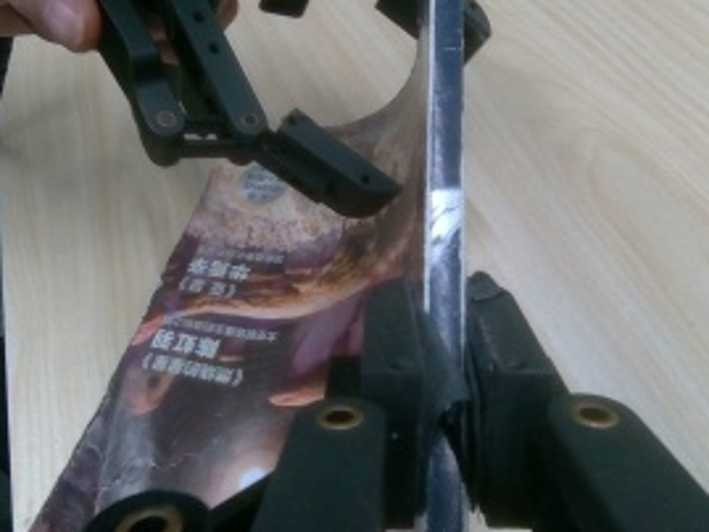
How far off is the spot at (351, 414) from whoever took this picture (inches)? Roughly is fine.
3 in
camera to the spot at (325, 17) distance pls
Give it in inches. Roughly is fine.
13 in
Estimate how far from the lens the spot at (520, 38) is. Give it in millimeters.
292 mm
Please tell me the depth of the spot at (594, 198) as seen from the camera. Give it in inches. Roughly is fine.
9 in
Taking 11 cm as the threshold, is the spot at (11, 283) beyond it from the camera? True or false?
true
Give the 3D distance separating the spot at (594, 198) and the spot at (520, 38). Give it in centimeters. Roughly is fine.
12 cm
